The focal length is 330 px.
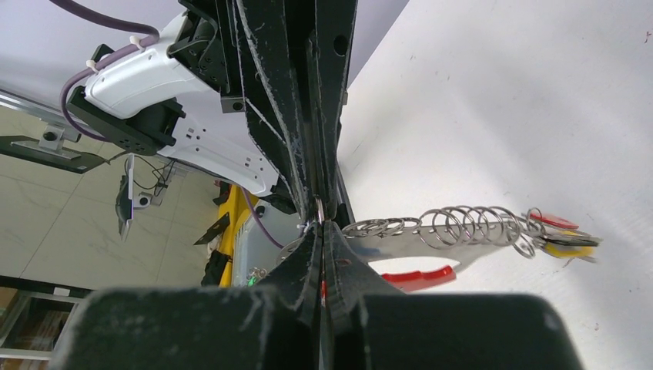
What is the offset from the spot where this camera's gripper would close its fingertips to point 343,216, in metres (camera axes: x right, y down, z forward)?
(0.033, 0.035, 0.477)

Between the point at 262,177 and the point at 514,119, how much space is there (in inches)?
16.53

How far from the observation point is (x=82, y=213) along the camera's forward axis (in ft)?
8.81

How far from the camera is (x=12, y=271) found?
2.24 metres

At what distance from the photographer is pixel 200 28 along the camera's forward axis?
0.29 metres

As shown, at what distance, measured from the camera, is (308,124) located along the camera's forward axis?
156mm

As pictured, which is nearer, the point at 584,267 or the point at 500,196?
the point at 584,267

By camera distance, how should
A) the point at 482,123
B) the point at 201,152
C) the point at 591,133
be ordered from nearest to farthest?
the point at 591,133 < the point at 482,123 < the point at 201,152

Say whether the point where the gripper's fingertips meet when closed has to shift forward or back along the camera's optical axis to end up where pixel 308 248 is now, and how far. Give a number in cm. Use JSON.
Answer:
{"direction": "back", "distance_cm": 4.4}

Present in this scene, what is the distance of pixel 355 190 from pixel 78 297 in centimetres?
266.5

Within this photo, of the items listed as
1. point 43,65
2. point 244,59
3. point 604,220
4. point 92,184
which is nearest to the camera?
point 244,59

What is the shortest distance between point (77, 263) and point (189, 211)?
1.00 meters

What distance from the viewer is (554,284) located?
0.29 metres

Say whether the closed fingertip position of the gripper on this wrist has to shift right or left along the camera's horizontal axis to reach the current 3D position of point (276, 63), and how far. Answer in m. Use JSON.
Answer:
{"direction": "left", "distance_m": 0.022}

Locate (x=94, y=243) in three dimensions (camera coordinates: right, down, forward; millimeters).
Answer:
(-1838, 436, 2602)

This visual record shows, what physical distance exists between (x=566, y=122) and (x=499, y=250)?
0.15 meters

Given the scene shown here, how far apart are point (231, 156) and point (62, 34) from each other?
493 millimetres

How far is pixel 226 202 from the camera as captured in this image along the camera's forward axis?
130.89 inches

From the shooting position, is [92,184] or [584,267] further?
[92,184]

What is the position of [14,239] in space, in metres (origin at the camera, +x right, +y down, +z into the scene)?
(-2.220, 0.364, 2.339)

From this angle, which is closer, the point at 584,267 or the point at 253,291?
the point at 253,291

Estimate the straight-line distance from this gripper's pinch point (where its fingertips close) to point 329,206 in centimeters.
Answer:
1.2

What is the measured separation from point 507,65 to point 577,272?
0.27m

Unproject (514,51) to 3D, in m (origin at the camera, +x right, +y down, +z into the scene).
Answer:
(0.241, -0.176, 0.424)

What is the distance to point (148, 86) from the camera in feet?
1.18

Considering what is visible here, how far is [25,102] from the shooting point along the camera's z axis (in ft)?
2.54

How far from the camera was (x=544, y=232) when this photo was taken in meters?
0.31
